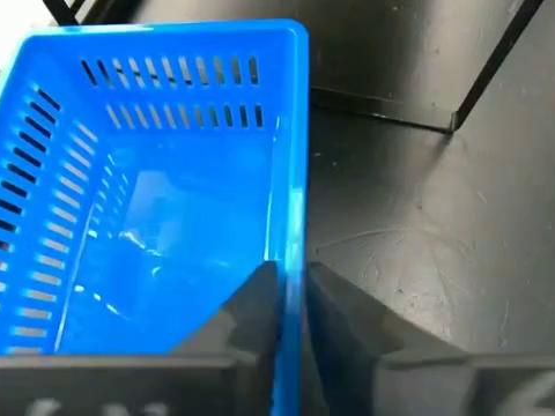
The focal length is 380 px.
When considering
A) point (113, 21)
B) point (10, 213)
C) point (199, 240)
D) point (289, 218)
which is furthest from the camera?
point (113, 21)

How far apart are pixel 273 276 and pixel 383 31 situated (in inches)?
6.74

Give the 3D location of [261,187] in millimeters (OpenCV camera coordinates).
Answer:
(-8, -9, 175)

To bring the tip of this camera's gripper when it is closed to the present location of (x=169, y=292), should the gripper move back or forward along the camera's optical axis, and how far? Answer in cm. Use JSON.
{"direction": "forward", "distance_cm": 5.1}

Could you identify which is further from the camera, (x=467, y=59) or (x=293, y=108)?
(x=467, y=59)

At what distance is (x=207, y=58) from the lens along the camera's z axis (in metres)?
0.152

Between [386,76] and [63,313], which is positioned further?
[386,76]

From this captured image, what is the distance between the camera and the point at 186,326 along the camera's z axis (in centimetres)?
15.4

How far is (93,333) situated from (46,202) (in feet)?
0.196

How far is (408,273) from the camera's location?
0.518 ft

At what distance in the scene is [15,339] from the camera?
0.454 ft

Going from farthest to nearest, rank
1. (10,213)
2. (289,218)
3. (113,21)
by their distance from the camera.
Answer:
(113,21)
(10,213)
(289,218)

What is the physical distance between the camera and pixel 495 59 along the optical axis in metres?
0.147

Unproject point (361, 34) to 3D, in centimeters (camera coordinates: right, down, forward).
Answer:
(4.6, -9.5, 20.7)

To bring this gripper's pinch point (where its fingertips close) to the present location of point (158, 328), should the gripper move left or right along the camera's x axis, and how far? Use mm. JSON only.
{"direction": "left", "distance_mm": 55}

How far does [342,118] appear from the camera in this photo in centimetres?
18.8

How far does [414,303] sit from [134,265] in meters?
0.122

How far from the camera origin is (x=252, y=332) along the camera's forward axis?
0.211 ft

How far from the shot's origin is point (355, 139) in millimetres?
183

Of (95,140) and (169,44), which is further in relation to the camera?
(95,140)

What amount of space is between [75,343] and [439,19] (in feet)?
0.796

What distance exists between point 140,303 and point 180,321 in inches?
0.81

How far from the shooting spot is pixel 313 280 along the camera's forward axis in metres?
0.092

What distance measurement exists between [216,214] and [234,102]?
52 millimetres

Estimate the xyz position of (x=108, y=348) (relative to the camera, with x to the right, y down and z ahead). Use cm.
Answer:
(-7.1, 5.9, 15.2)

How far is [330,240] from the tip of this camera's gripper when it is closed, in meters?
0.059

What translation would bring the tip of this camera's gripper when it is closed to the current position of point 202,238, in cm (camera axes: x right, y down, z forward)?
(-3.9, -0.6, 6.1)
